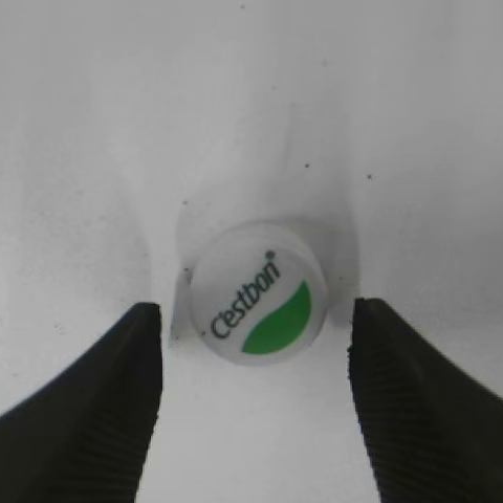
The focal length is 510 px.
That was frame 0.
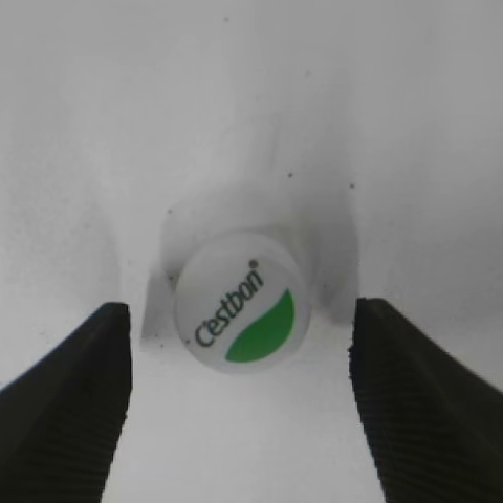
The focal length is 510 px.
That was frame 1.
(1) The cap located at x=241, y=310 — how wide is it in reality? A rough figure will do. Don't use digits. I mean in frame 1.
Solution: Three centimetres.
